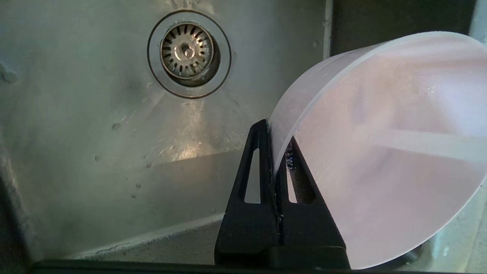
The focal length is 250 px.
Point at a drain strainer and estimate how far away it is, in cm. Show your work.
Pixel: (188, 48)
Opposite edges: (148, 54), (229, 54)
Apparent span = 229 − 148 = 81 px
Actual span ≈ 11.7 cm
Distance = focal length × actual span ÷ apparent span = 250 × 11.7 ÷ 81 = 36.1 cm
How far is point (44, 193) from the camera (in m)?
0.319
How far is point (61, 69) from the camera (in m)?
0.299
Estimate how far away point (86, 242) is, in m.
0.345
